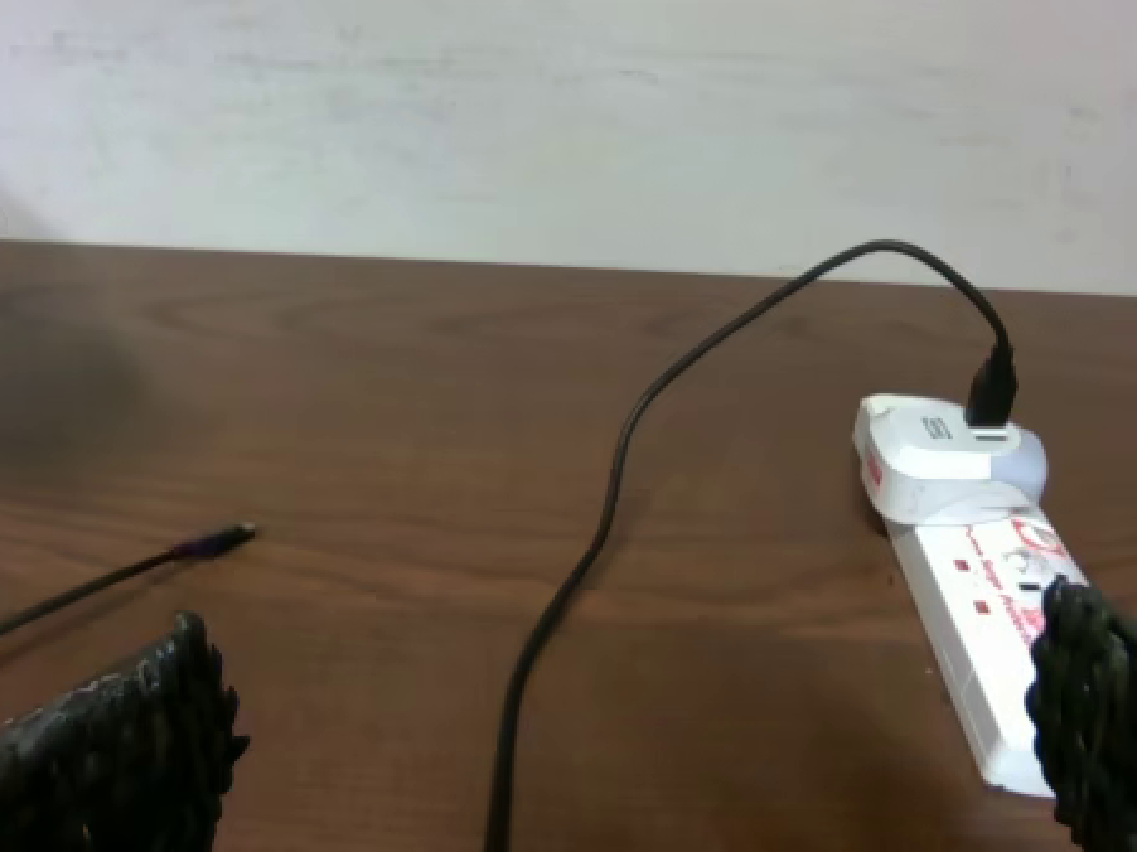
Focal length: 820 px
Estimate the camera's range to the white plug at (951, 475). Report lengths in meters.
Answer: 0.324 meters.
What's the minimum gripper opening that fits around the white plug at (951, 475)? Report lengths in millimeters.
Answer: 51 millimeters.
